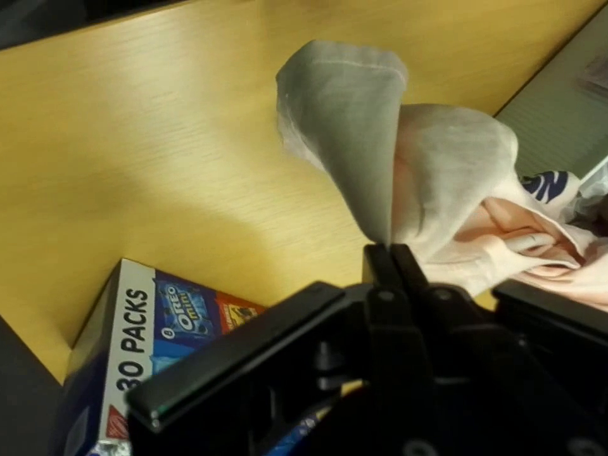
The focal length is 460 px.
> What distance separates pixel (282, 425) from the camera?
roughly 10.9 centimetres
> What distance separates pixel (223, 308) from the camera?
roughly 57.8 centimetres
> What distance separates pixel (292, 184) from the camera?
roughly 53.3 centimetres
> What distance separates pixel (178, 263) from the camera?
roughly 56.0 centimetres
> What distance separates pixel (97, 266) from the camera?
roughly 54.0 centimetres
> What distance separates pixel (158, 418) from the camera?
roughly 8.4 centimetres
